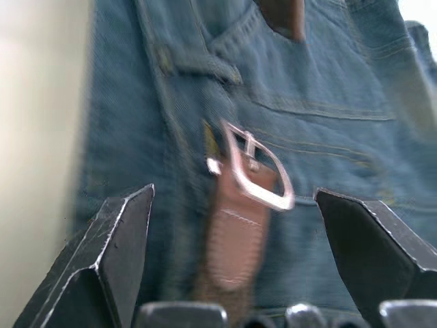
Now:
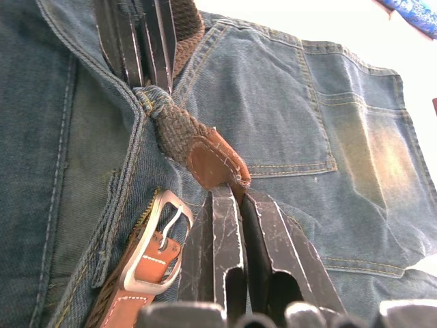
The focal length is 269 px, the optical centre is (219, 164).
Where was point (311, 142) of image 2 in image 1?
[368, 91]
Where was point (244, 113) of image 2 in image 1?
[307, 58]
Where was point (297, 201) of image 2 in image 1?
[366, 142]
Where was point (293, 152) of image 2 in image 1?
[355, 98]
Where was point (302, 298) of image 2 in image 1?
on the gripper
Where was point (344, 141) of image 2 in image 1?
[398, 92]
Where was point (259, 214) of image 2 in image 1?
on the gripper
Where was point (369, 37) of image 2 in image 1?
out of view
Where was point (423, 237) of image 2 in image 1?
out of view
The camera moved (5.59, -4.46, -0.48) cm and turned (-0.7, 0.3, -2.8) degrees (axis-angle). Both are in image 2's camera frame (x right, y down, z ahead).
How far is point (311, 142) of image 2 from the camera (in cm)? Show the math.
Match in image 1: (368, 91)
Lens distortion: small
With the camera's turn undone = (368, 91) rotated by (0.7, -0.3, 2.8) degrees = (370, 95)
Parallax in x = 370 - 311 = 59 px
Pixels from centre = 370 - 219 = 151 px
Depth = (focal length × move right - pixels from centre × move ahead) / parallax = (269 × 5.59 - 151 × (-0.48)) / 59 = (1503.71 - (-72.48)) / 59 = 1576.19 / 59 = 26.7 cm
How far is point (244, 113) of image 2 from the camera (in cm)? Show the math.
Match in image 1: (307, 58)
Lens distortion: small
With the camera's turn undone = (307, 58) rotated by (0.7, -0.3, 2.8) degrees = (311, 59)
Parallax in x = 311 - 244 = 67 px
Pixels from centre = 311 - 219 = 92 px
Depth = (focal length × move right - pixels from centre × move ahead) / parallax = (269 × 5.59 - 92 × (-0.48)) / 67 = (1503.71 - (-44.16)) / 67 = 1547.87 / 67 = 23.1 cm
